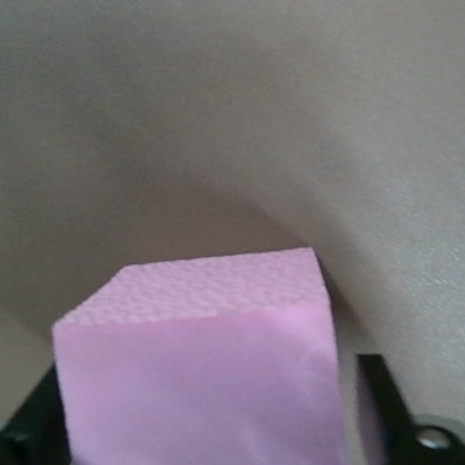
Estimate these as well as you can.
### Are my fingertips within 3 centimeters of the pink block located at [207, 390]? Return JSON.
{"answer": false}

